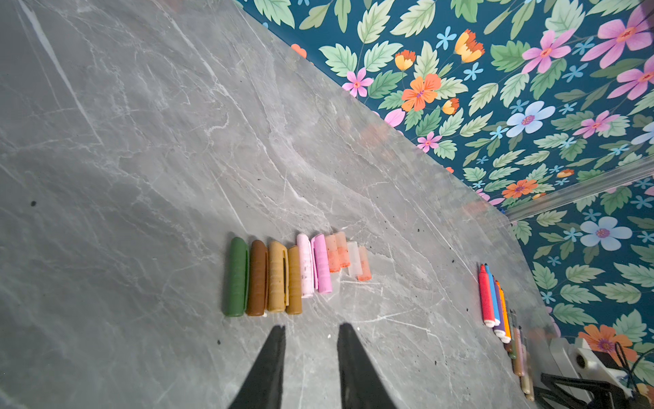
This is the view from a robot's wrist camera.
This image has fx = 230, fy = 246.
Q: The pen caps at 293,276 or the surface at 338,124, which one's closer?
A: the pen caps at 293,276
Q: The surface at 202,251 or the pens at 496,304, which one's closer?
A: the surface at 202,251
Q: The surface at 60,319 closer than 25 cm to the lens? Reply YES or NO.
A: YES
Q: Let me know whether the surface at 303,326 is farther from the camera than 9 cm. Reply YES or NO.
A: YES
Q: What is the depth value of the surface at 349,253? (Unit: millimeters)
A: around 260 mm
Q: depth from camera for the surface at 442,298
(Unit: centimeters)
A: around 35 cm
